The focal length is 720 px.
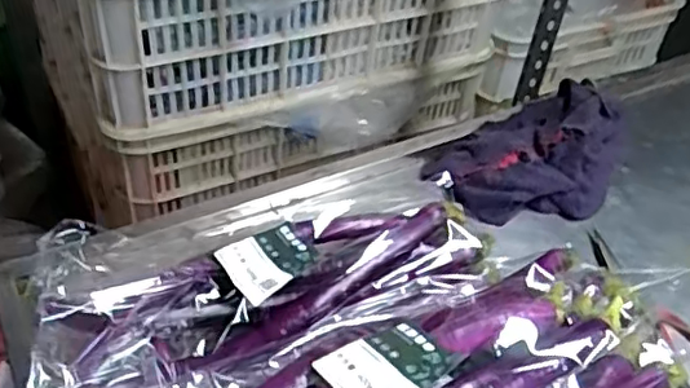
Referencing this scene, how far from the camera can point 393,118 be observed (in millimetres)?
1058

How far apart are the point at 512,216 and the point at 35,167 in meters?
1.213

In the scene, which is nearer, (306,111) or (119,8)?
(119,8)

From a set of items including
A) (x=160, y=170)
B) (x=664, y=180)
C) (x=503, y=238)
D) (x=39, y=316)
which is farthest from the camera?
(x=160, y=170)

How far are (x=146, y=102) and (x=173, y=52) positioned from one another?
7.6 centimetres

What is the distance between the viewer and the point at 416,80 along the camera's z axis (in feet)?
3.580

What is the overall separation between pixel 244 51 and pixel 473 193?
0.365 metres

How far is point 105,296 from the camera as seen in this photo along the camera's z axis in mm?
532

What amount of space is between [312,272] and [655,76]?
62.0 cm

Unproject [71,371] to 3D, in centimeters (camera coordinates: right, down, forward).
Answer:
(-19.2, 12.5, 51.0)

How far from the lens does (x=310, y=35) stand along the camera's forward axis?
0.969 m

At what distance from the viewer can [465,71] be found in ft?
3.743

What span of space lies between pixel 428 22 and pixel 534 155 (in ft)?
1.166

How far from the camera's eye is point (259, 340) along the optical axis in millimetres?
560

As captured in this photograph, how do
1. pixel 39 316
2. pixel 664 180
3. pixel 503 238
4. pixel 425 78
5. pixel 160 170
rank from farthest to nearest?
pixel 425 78
pixel 160 170
pixel 664 180
pixel 503 238
pixel 39 316

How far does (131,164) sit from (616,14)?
0.907 meters

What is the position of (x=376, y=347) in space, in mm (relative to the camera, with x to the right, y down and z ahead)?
(21, 99, 470)

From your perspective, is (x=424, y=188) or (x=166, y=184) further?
(x=166, y=184)

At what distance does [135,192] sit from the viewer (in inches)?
39.69

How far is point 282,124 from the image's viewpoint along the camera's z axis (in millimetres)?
1019

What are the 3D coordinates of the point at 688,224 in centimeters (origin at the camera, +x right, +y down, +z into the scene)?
(36.8, 3.3, 77.8)

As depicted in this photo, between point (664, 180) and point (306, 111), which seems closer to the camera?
point (664, 180)

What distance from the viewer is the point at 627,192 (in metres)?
0.799
